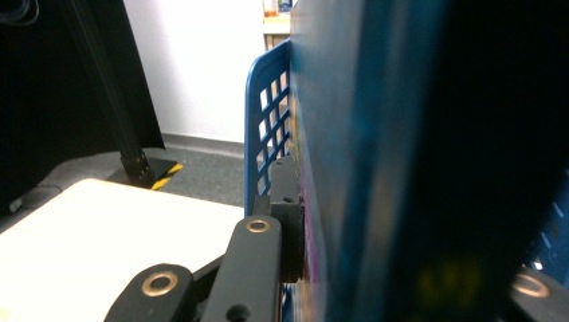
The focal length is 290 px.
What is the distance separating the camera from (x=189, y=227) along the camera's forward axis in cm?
44.0

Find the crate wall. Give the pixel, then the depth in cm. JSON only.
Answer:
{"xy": [266, 113], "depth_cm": 18.9}

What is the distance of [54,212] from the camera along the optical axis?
486 mm

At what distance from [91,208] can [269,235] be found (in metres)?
0.528

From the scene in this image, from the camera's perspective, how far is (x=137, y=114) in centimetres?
144.6

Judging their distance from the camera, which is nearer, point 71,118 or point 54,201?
point 54,201

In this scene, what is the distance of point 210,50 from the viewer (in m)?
1.435

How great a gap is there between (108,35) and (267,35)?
691 millimetres

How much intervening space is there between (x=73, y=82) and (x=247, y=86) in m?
1.542

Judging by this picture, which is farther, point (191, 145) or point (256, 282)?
point (191, 145)

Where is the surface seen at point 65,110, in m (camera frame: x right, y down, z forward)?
(-1.059, -0.244, 1.401)

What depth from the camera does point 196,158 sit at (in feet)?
5.636

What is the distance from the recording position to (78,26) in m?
1.173

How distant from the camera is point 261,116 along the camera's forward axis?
0.595ft

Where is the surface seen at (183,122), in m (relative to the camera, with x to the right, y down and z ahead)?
(-0.609, -0.232, 1.765)

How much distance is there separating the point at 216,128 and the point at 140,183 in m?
0.511

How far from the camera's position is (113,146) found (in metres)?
1.575

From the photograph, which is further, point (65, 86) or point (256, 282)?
point (65, 86)
